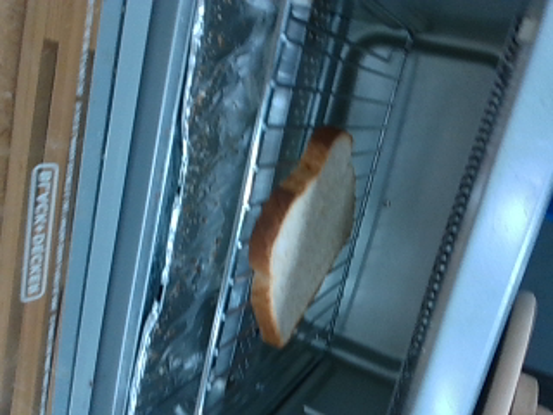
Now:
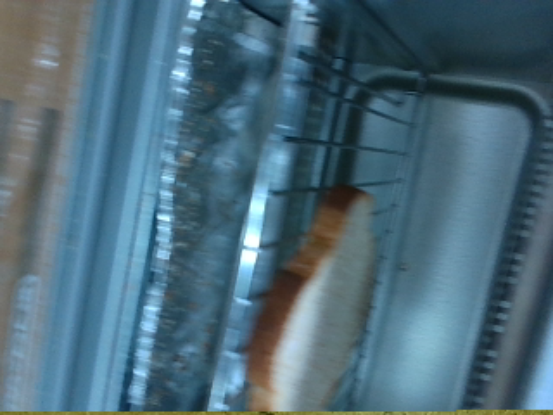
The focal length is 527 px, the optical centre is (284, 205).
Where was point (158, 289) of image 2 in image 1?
[181, 199]
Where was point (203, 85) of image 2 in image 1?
[215, 36]
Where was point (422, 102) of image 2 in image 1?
[408, 59]
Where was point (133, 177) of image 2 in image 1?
[166, 109]
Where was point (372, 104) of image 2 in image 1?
[362, 60]
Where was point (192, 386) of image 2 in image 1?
[204, 287]
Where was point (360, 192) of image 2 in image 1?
[343, 132]
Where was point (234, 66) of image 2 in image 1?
[241, 20]
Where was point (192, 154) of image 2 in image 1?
[206, 94]
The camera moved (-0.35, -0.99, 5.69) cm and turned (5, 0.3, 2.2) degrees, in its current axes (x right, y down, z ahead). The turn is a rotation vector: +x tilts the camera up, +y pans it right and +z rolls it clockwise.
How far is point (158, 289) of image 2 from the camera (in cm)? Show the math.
Same point in image 1: (181, 199)
Lens distortion: small
Without the rotation = (181, 199) rotated by (-5, -0.3, -2.2) degrees = (179, 249)
Disparity in y = 249 - 289 = -40 px
Pixels from centre = 249 - 205 = 44 px
Depth = (focal length * move down - pixels from centre * move ahead) / disparity = (527 * (-0.99) - 44 * 5.69) / (-40) = (-521.73 - 250.36) / (-40) = -772.09 / (-40) = 19.3 cm
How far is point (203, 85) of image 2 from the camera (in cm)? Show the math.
Same point in image 1: (215, 36)
Lens distortion: small
Without the rotation = (215, 36) rotated by (-5, -0.3, -2.2) degrees = (208, 88)
Disparity in x = 208 - 203 = 5 px, too small to triangulate
Estimated depth ~ 23.3 cm
